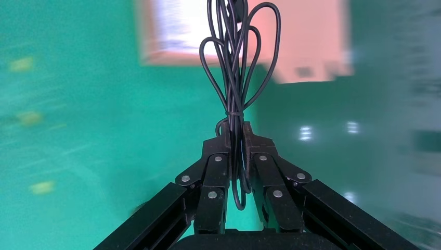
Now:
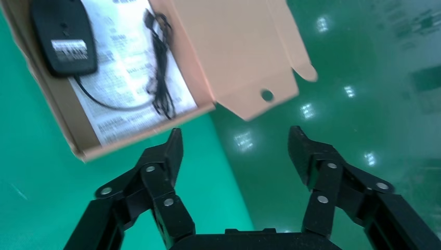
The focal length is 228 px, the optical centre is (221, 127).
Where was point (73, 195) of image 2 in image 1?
[80, 114]
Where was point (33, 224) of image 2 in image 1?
[42, 125]
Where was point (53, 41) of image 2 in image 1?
out of view
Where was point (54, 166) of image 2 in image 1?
[72, 85]
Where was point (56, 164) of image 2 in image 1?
[74, 84]
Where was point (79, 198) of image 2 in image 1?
[84, 117]
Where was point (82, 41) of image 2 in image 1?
out of view
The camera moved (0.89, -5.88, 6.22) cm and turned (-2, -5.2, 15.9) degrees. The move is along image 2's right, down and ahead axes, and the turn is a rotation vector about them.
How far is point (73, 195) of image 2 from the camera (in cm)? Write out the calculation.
Match in image 1: (80, 114)
Lens distortion: small
Corrected for the turn = (80, 114) rotated by (2, 5.2, -15.9) degrees = (108, 141)
Disparity in y = 141 - 195 = -54 px
Pixels from centre = 141 - 127 = 14 px
Depth = (focal length × move down - pixels from centre × move ahead) / disparity = (228 × (-5.88) - 14 × 6.22) / (-54) = (-1340.64 - 87.08) / (-54) = -1427.72 / (-54) = 26.4 cm
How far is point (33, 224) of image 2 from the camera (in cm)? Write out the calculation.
Match in image 1: (42, 125)
Lens distortion: small
Corrected for the turn = (42, 125) rotated by (2, 5.2, -15.9) degrees = (78, 161)
Disparity in y = 161 - 224 = -63 px
Pixels from centre = 161 - 127 = 34 px
Depth = (focal length × move down - pixels from centre × move ahead) / disparity = (228 × (-5.88) - 34 × 6.22) / (-63) = (-1340.64 - 211.48) / (-63) = -1552.12 / (-63) = 24.6 cm
